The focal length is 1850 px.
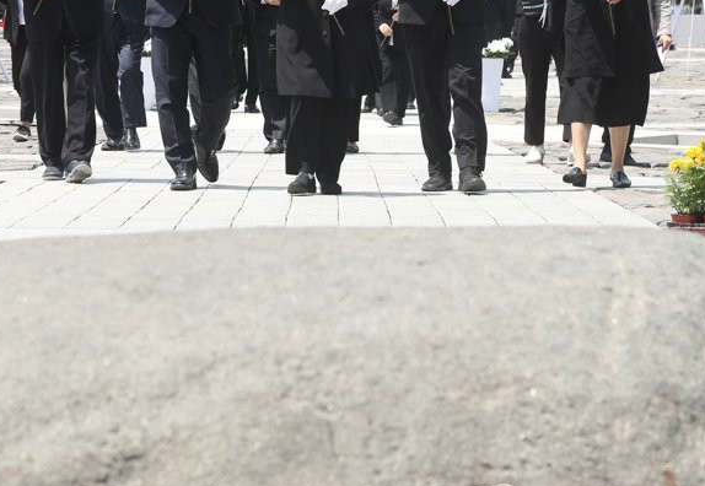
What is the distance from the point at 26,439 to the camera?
148 inches

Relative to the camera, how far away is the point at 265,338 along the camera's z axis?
3888mm

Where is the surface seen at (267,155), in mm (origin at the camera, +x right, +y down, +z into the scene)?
(-646, -665, 13962)

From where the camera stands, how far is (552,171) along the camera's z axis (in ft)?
41.2

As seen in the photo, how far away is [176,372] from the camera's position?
151 inches

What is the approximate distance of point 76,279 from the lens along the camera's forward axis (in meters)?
4.09

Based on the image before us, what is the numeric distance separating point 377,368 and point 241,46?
12.6m

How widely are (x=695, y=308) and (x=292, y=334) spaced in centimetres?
93

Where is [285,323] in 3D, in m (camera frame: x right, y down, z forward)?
(-0.14, 0.17, 3.92)

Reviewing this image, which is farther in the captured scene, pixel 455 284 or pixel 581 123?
pixel 581 123

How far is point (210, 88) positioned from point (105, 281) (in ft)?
23.0

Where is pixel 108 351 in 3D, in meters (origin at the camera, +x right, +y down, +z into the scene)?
(-0.51, 0.23, 3.86)

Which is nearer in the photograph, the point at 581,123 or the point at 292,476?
the point at 292,476

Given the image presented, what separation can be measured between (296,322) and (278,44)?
6.85 meters

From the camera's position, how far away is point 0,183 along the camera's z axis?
11.3m

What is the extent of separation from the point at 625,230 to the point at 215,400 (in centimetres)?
126

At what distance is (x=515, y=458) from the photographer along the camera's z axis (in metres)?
3.96

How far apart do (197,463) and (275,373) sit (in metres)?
0.25

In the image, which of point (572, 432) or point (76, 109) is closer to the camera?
point (572, 432)

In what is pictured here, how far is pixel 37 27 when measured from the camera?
446 inches

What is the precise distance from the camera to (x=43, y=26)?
11.3 metres
